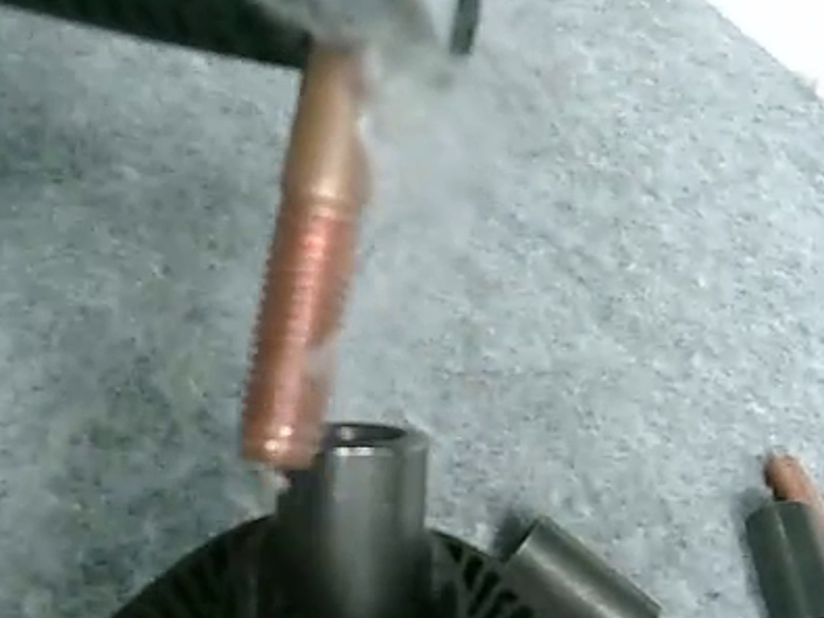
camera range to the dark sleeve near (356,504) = 11.2 cm.
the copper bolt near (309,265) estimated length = 4.4 cm.
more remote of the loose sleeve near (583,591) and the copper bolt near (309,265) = The loose sleeve.
